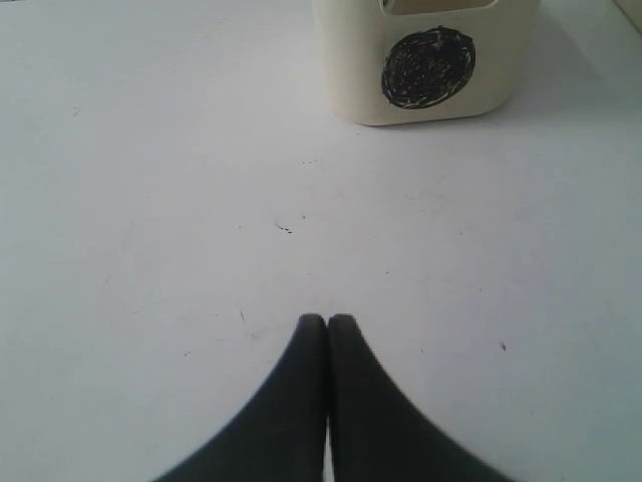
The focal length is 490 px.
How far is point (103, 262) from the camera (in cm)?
31.1
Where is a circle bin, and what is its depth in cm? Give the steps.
Pixel: (350, 70)
Edges: (323, 63), (522, 63)
Span in pixels = 522 - 323 = 199 px
Real span: about 14.8 cm
Depth = focal length * real span / span in pixels = 490 * 14.8 / 199 = 36.4 cm
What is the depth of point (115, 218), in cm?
34.1
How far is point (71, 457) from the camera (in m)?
0.224
